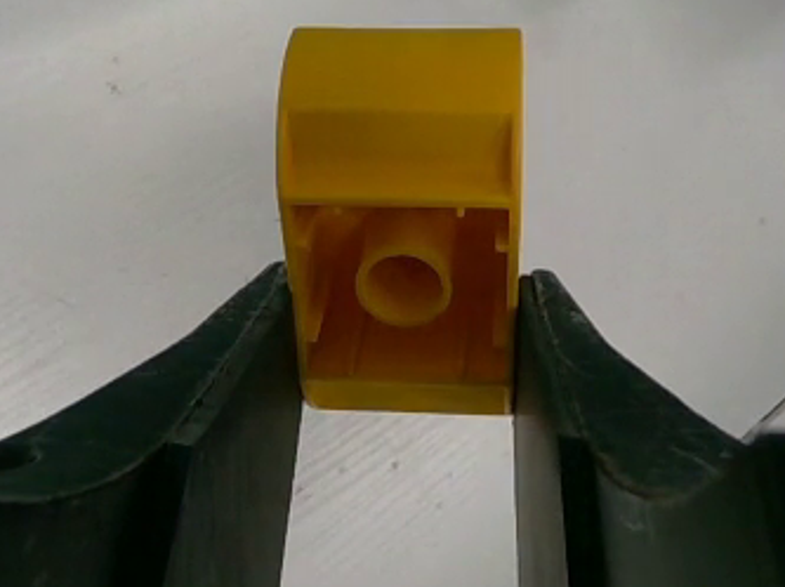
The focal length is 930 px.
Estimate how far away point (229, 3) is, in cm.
25.3
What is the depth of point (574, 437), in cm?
8.1
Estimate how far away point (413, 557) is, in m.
0.324
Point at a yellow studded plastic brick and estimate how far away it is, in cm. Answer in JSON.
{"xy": [399, 128], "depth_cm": 11.7}
